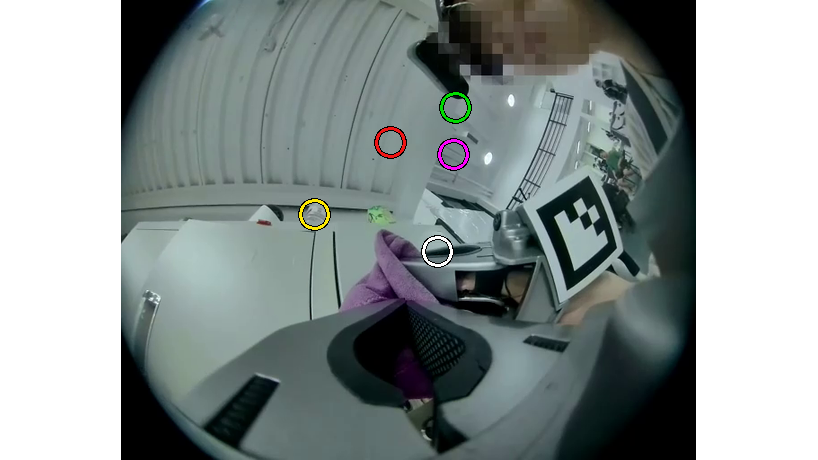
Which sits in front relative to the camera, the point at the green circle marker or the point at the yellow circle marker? The point at the yellow circle marker.
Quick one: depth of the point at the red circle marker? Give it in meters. 1.108 m.
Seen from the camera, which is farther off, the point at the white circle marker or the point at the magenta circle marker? The point at the magenta circle marker.
